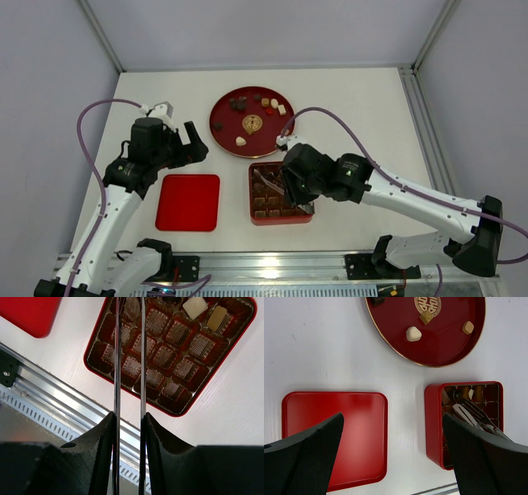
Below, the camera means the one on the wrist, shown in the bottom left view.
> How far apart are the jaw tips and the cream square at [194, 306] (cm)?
About 19.1 cm.
